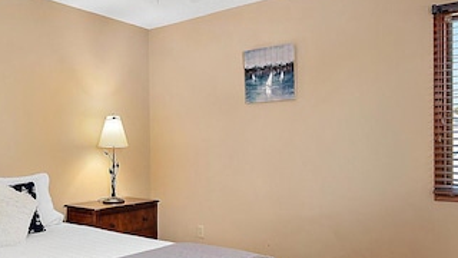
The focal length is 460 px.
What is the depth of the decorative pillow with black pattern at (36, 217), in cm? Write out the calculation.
Endpoints: (22, 182), (34, 233)
Actual size ≈ 36.9 cm
Apparent size = √((34 - 22)² + (233 - 182)²) = 52 px
Distance from the camera = focal length · actual size / apparent size = 460 · 36.9 / 52 = 326.4 cm
